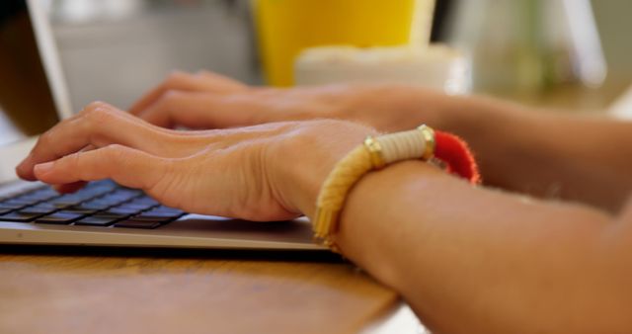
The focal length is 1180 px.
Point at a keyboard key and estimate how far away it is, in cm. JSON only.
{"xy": [60, 217], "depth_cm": 51.8}
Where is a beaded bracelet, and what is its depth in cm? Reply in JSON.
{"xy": [382, 158], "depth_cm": 46.7}
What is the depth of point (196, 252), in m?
0.494
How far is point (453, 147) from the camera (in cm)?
50.1
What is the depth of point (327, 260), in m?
0.483
